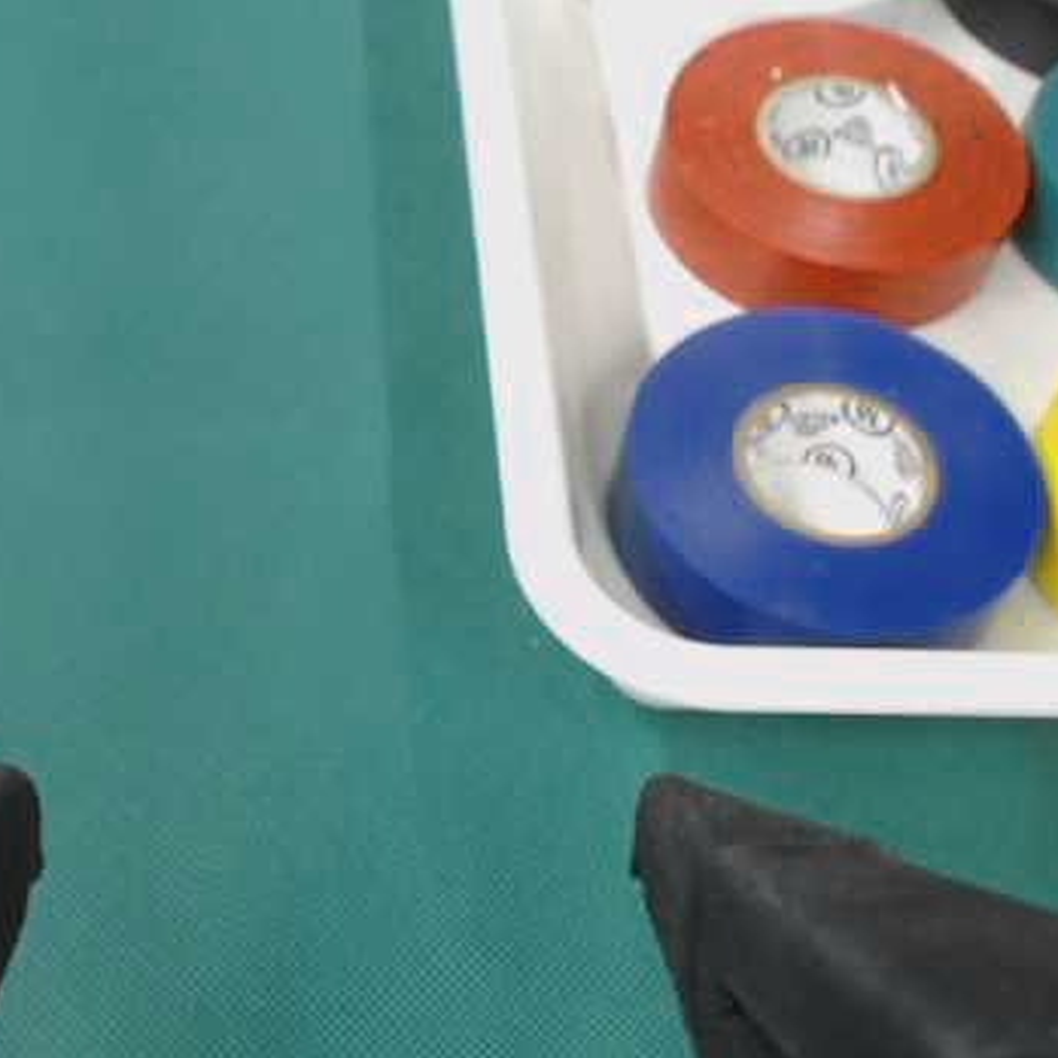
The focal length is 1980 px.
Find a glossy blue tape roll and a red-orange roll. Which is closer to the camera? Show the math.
Glossy blue tape roll: pixel (828, 481), depth ≈ 35.8 cm
Red-orange roll: pixel (840, 168), depth ≈ 39.8 cm
Depths: 35.8 < 39.8
Closer: glossy blue tape roll
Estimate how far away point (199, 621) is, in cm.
34.2
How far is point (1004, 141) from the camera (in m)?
0.40
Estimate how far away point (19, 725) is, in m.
0.33
